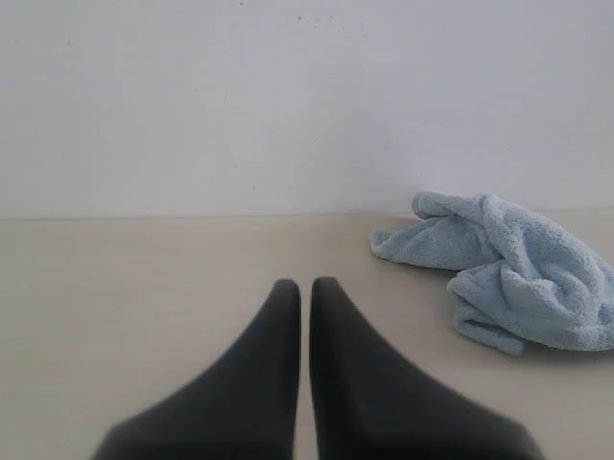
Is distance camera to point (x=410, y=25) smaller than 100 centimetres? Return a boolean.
true
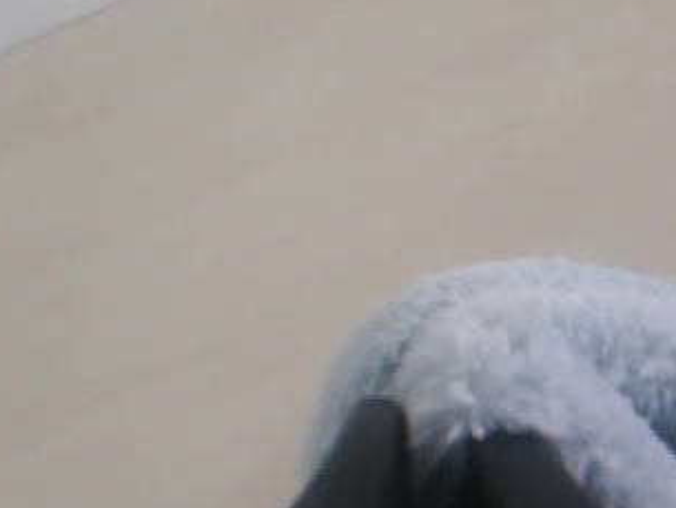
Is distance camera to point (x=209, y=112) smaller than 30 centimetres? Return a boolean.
false
